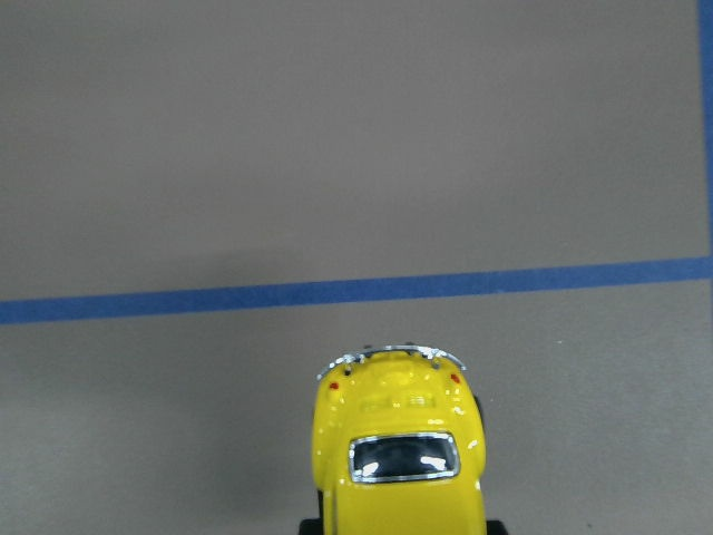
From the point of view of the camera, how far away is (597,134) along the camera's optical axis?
236 mm

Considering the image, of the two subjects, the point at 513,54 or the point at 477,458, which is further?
the point at 513,54

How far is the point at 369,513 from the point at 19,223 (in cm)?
20.4

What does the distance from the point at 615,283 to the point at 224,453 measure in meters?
0.192

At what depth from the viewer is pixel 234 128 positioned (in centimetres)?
23.1

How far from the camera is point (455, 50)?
23.5cm

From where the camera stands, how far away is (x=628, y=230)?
234 millimetres

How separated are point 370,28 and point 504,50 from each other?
0.062 metres

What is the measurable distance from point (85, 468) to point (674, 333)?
27.2 cm

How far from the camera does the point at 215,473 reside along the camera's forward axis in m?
0.229

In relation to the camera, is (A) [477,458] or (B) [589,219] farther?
(B) [589,219]

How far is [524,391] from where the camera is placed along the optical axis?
0.233m

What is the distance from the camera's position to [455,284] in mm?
232

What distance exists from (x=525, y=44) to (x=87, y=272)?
0.732 ft

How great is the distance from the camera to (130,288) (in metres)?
0.228

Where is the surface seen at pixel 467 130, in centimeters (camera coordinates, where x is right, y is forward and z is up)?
(5.0, 23.4, 6.1)

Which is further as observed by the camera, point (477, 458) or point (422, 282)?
point (422, 282)

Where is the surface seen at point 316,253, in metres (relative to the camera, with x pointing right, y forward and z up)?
(-0.018, 0.231, 0.005)

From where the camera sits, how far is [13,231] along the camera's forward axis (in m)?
0.227

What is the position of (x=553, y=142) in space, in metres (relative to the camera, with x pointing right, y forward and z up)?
(0.090, 0.235, 0.056)

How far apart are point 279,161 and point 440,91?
8.0cm
